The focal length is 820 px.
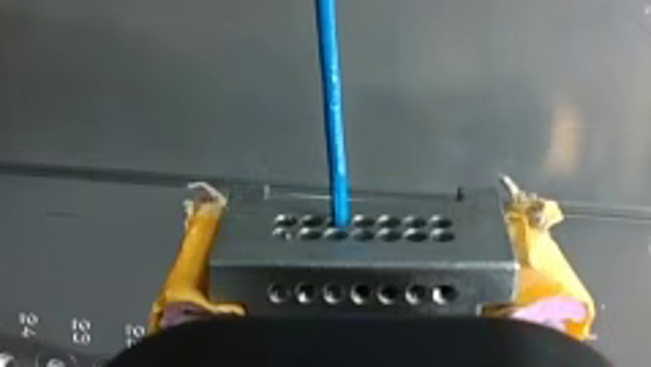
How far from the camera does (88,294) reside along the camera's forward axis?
28.1cm

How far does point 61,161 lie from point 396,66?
0.385ft

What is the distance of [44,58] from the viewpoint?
0.271 meters

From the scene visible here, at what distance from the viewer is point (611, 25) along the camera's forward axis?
21.8 cm

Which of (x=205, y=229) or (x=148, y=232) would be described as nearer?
(x=205, y=229)

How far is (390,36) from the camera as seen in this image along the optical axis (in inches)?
9.29

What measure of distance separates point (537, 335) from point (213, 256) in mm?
48

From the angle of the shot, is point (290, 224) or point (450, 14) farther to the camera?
point (450, 14)

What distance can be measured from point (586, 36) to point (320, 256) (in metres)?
0.138

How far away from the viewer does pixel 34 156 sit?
0.912 feet

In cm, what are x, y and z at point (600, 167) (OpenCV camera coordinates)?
(7.7, -0.5, 22.5)

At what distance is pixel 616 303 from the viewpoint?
230 mm

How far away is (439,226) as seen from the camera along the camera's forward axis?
0.395 feet

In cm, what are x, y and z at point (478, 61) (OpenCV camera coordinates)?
(4.3, -3.5, 23.0)

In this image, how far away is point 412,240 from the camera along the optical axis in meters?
0.116

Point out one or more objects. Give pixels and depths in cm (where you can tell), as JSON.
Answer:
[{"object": "thin blue cable", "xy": [330, 20]}, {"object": "grey perforated connector", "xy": [358, 256], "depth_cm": 11.3}]

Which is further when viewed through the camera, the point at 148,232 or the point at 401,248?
the point at 148,232

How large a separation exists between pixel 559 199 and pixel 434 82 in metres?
0.049
